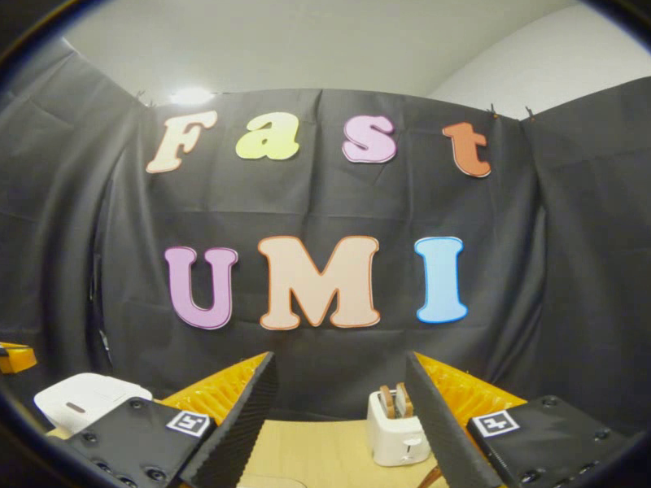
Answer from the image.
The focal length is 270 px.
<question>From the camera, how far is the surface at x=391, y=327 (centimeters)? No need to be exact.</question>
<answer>77</answer>
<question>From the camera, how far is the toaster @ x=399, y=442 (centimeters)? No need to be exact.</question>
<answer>35</answer>
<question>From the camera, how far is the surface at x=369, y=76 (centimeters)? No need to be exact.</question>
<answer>224</answer>
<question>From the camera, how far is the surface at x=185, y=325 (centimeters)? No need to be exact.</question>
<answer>76</answer>
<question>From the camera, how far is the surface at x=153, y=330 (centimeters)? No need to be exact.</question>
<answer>74</answer>
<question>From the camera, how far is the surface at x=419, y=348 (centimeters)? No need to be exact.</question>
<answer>74</answer>
